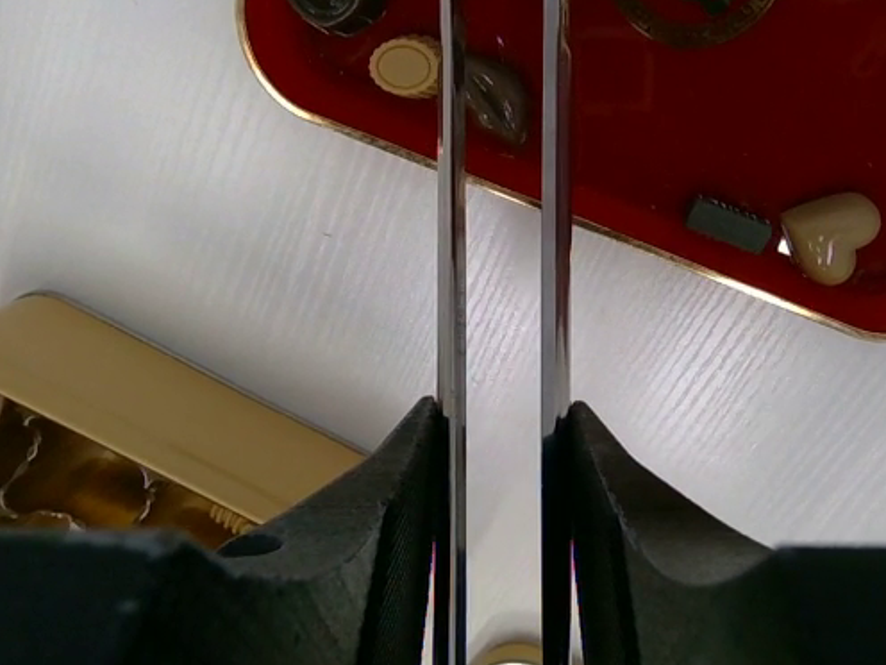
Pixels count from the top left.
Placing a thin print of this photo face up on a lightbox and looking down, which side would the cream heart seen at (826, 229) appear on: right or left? Right
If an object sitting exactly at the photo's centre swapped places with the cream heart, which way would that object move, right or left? Right
